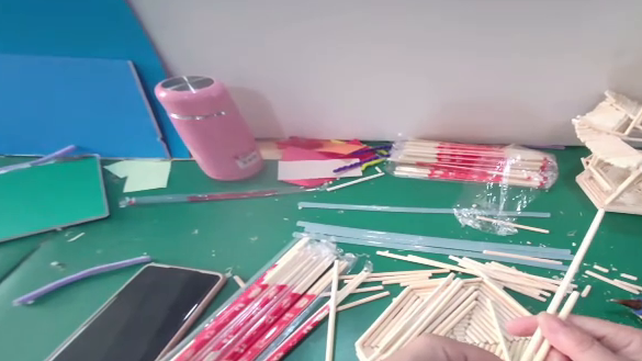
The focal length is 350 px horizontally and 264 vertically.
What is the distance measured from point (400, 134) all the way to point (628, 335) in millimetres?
422

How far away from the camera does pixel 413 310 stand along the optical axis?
0.888ft

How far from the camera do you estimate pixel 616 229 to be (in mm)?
327

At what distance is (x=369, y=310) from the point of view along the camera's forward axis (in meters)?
0.30

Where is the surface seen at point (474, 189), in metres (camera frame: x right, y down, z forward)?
(0.184, 0.012, 0.388)

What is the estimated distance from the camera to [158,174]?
0.51m

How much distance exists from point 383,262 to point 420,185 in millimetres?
142

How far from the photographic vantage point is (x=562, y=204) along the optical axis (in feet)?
1.21

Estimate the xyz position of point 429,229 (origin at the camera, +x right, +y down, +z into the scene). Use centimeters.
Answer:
(11.8, 7.1, 36.3)

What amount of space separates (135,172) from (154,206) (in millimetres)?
90

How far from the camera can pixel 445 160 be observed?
17.50 inches

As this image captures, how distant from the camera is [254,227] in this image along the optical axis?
40.5cm

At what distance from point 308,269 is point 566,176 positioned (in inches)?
14.96

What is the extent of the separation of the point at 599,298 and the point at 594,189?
0.21m

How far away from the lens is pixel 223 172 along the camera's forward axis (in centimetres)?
46.4

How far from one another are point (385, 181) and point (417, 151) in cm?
7.7

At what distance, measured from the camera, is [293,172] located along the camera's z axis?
47.9 cm

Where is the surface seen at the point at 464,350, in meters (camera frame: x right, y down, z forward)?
(0.075, 0.123, 0.162)
